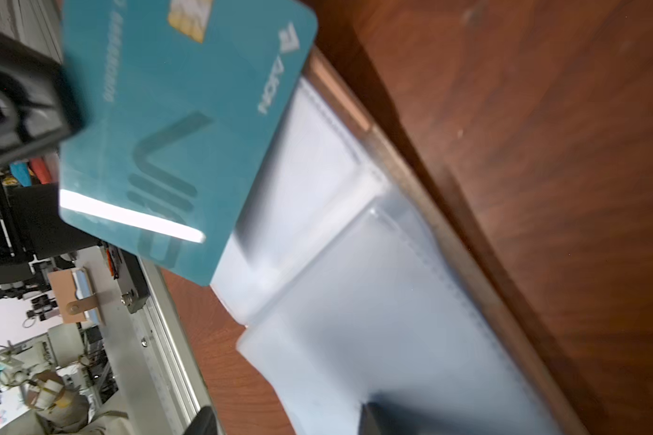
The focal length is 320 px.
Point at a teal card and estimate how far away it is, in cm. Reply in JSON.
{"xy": [186, 45], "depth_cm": 7.5}
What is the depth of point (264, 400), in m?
0.163
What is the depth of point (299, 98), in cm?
7.9
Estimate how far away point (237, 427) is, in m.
0.209
